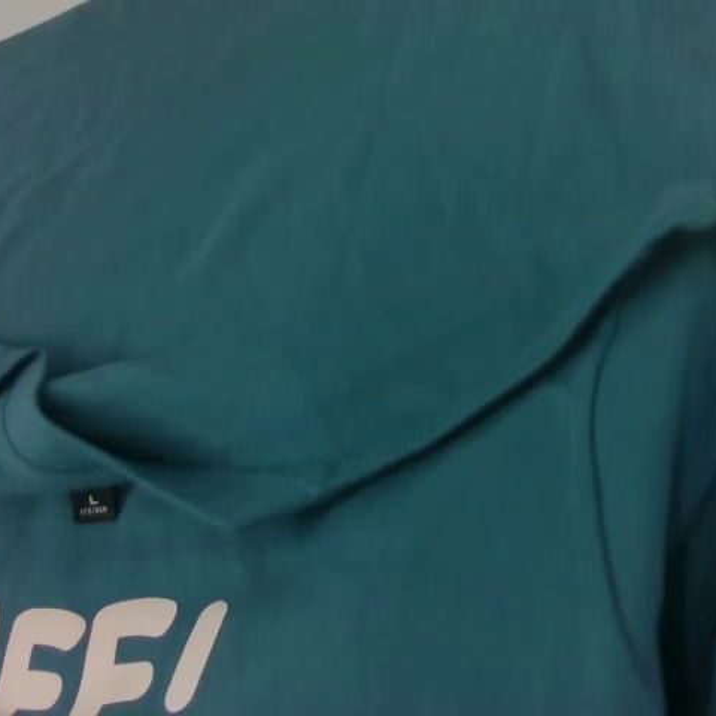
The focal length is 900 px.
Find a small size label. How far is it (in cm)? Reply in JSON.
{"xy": [93, 506], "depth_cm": 33.8}
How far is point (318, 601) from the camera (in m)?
0.279
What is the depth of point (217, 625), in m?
0.292
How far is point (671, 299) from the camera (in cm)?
27.9
